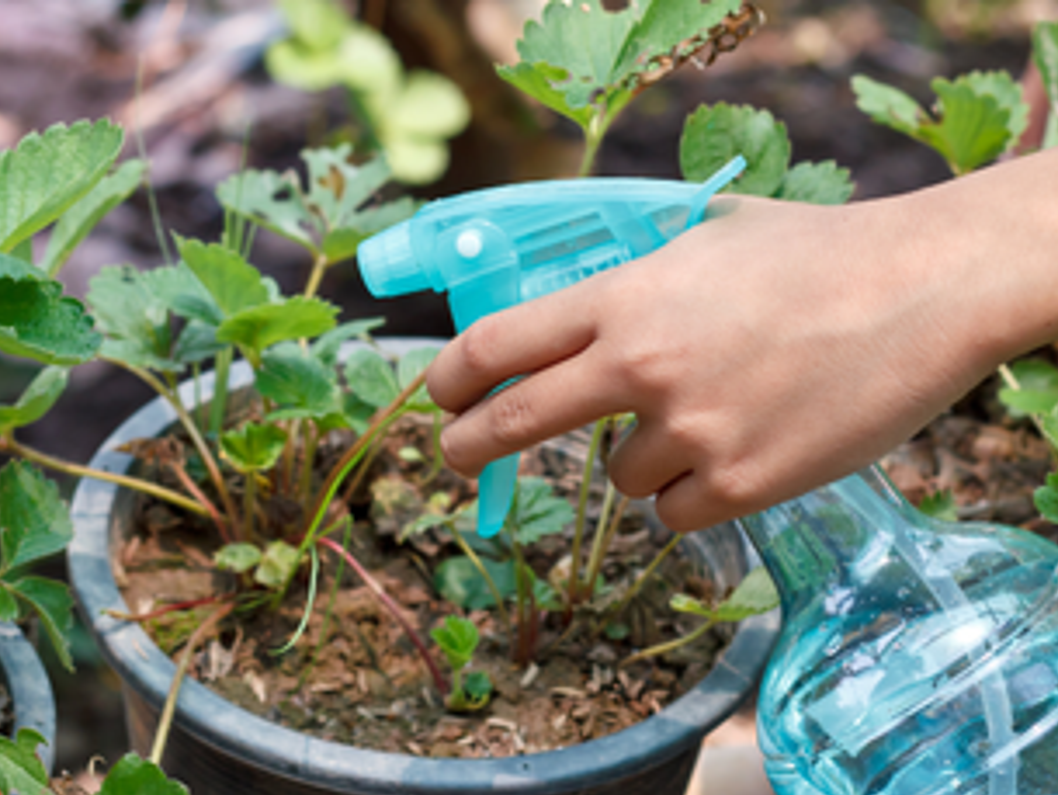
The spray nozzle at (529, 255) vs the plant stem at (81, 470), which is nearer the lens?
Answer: The spray nozzle.
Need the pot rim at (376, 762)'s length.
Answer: About 0.17 m.
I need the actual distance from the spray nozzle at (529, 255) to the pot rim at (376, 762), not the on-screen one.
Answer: About 0.14 m.
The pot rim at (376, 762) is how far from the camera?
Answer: About 0.55 m.
